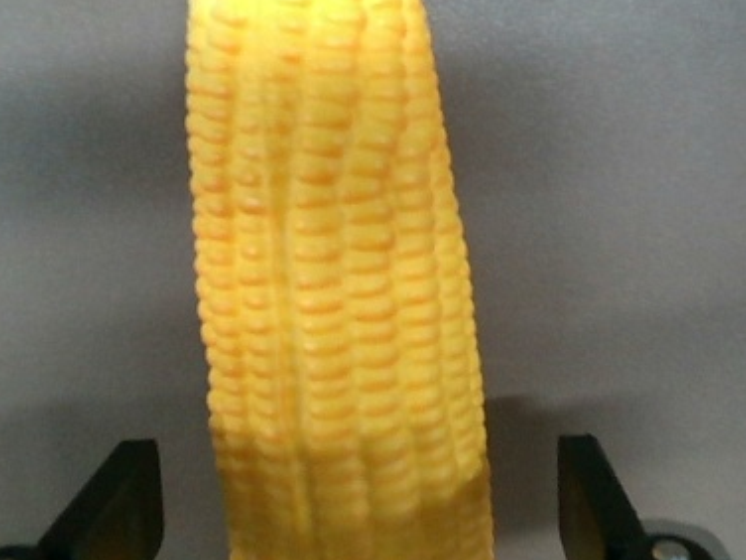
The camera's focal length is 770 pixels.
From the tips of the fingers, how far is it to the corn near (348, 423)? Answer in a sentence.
The straight-line distance between the gripper tips and the corn near (348, 423) is 4.2 cm.
